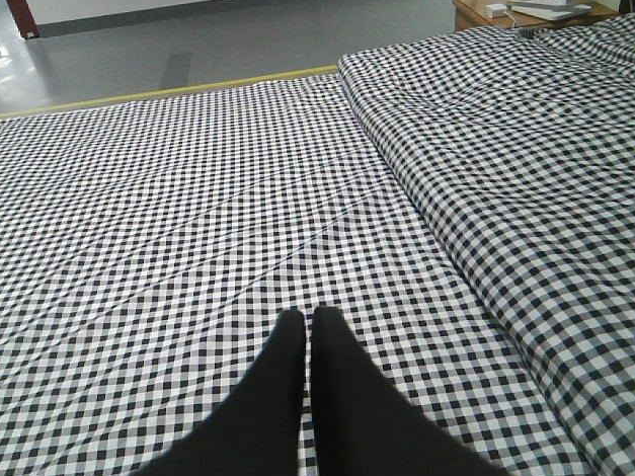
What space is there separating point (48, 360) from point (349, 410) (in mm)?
704

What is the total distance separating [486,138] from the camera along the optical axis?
876 mm

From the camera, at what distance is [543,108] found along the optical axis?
3.004 feet

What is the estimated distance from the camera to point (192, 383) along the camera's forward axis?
61.3cm

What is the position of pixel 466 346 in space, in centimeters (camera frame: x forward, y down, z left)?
(62.2, 13.2, -18.1)

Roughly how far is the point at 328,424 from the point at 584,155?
0.820 m

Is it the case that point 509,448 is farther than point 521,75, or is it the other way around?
point 521,75

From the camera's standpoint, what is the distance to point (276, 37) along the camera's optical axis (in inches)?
131.61

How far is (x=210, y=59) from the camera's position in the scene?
10.323ft

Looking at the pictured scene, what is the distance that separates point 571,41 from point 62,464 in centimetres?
140.7

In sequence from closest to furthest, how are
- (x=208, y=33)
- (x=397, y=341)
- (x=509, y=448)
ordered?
(x=509, y=448) < (x=397, y=341) < (x=208, y=33)

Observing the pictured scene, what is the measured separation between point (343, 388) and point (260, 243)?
0.746m

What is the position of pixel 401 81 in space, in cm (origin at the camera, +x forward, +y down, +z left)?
(115.8, -36.4, -19.5)

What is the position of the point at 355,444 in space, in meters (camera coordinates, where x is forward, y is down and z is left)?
(0.067, 0.027, -0.005)

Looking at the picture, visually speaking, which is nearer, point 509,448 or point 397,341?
point 509,448

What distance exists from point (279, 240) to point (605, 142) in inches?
21.04

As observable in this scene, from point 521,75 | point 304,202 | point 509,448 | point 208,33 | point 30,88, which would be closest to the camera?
point 509,448

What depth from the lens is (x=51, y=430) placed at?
1.909 ft

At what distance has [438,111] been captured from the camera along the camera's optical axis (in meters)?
1.001

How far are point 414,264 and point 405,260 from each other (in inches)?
0.61

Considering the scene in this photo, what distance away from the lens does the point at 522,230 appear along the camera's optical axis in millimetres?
658

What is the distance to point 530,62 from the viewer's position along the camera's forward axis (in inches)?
42.69
